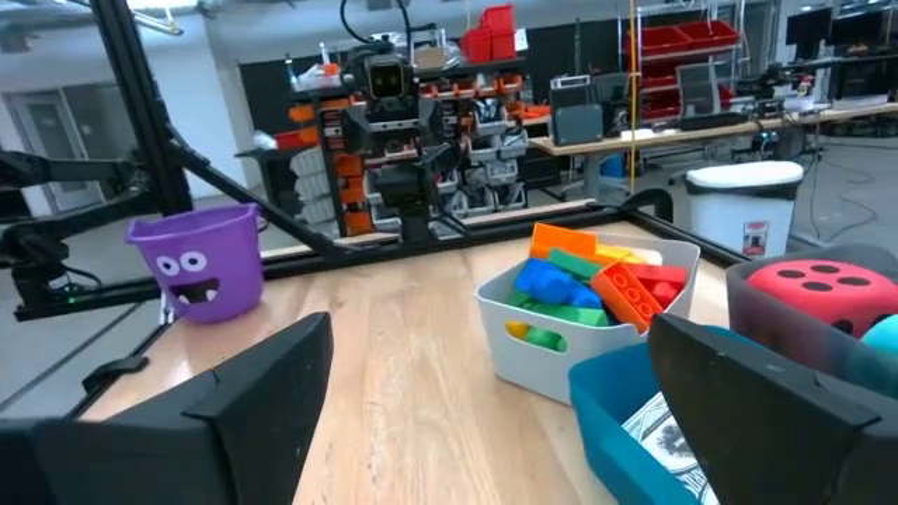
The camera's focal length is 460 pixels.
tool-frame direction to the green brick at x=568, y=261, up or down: Down.
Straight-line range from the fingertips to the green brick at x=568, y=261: 31.7 cm.
